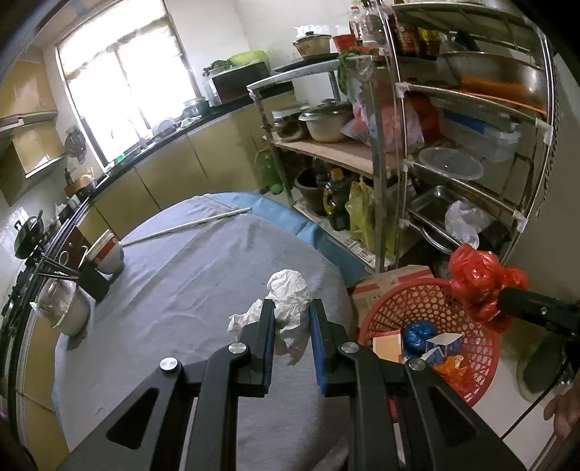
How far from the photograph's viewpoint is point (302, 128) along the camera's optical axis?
0.83 metres

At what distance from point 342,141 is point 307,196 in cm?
33.7

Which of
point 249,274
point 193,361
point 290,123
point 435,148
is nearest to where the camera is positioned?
point 193,361

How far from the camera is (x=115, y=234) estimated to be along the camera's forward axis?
130.5cm

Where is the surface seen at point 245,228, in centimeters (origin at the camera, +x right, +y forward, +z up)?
(-9.3, 46.3, 4.4)

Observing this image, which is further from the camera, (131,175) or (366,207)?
(131,175)

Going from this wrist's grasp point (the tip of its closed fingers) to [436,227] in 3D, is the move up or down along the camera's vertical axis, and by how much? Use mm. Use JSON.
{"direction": "up", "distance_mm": 89}

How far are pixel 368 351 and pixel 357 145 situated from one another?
0.74 m

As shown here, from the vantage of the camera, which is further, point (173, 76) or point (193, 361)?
point (173, 76)

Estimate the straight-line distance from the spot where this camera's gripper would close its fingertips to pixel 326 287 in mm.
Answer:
187

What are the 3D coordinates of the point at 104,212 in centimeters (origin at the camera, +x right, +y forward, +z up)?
(-134.6, 119.2, 26.8)

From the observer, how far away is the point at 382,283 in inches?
19.72

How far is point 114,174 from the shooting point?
1.14 metres

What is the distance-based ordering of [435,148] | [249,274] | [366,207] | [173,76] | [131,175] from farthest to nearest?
[173,76] → [131,175] → [366,207] → [435,148] → [249,274]

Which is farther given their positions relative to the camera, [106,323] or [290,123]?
[290,123]

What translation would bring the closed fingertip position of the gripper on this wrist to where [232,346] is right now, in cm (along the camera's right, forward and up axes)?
(-2.2, -5.1, -0.3)

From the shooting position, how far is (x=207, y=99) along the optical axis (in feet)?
4.88

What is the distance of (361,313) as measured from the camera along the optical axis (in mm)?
460

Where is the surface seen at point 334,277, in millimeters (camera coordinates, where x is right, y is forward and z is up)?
(66, 321, -42)

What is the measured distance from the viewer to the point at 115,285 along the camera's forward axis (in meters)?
0.48

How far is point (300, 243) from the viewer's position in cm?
37.1

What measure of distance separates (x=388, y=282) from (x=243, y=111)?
1.47 m

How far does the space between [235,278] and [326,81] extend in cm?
126.8

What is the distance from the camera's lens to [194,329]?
32.5cm

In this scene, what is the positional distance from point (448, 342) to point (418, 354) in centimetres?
6.2

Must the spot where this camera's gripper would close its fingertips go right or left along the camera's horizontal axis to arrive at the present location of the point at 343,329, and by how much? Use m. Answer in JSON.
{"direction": "right", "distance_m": 0.025}

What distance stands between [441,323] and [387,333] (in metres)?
0.14
